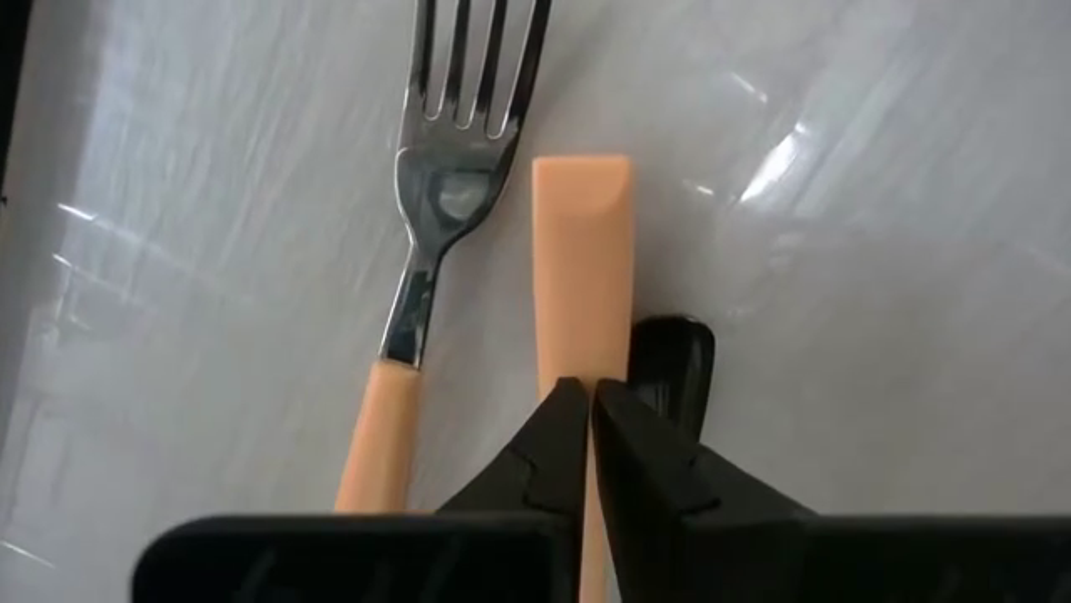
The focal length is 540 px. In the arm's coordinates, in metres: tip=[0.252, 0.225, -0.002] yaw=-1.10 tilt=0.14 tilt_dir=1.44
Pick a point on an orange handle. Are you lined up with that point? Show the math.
Orange handle: pixel (374, 488)
Spot straight below the gripper: (590, 398)
Error right in the picture ~ -0.040 m
Error up in the picture ~ -0.013 m
Picture right, in the arm's axes = (cos(yaw), sin(yaw)) = (cos(-1.10), sin(-1.10)) = (0.454, -0.891)
Picture up, in the arm's axes = (-sin(yaw), cos(yaw)) = (0.891, 0.454)
Move = error right * picture right + error up * picture up = -0.040 * (0.454, -0.891) + (-0.013) * (0.891, 0.454) = (-0.030, 0.030) m
New position = tip + move = (0.252, 0.225) + (-0.030, 0.030) = (0.222, 0.255) m
Length of the move = sqrt((-0.030)**2 + 0.030**2) = 0.042 m
Lined up (within 0.02 m)? 0.042 >= 0.02, so no
